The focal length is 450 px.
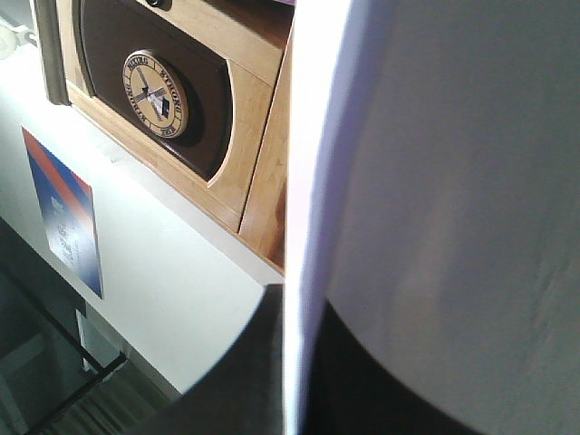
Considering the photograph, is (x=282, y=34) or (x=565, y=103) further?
(x=282, y=34)

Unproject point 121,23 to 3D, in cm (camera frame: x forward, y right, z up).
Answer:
(83.1, -30.7, 33.0)

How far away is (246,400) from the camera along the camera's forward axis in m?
0.07

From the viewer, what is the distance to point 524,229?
317 millimetres

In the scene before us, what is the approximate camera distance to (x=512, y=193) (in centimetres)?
31.4

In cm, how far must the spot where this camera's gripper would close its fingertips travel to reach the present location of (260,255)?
80.0

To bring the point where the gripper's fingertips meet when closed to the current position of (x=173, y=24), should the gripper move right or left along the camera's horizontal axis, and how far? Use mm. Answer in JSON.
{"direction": "left", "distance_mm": 191}

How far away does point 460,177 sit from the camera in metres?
0.34

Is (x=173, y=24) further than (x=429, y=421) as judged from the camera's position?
Yes

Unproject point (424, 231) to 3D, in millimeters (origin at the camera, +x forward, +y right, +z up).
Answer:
(368, 111, -24)

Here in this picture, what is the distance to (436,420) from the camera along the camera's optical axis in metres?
0.06

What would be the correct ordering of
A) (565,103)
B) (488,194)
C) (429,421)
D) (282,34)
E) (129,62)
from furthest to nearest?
(129,62) → (282,34) → (488,194) → (565,103) → (429,421)

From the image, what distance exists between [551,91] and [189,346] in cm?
127.4

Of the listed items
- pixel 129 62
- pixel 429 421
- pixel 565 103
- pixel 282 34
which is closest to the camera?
pixel 429 421

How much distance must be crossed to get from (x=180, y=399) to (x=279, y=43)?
627 mm

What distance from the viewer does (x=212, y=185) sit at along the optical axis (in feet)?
2.95

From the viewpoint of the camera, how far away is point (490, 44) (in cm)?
29.0

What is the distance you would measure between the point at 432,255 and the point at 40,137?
124.1 cm

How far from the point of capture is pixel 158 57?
0.81 meters

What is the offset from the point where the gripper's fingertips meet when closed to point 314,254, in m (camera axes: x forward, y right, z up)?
(-0.025, 0.005, 0.019)

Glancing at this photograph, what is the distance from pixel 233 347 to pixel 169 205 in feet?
3.26

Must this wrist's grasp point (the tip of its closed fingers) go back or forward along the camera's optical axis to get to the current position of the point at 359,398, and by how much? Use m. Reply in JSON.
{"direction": "back", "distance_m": 0.052}

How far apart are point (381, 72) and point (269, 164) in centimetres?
45.7

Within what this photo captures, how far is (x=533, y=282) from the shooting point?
12.80 inches

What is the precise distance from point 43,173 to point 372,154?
4.277 feet

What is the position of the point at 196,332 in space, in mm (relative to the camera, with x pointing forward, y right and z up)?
(1279, -264, -369)

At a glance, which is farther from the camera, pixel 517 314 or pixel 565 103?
pixel 517 314
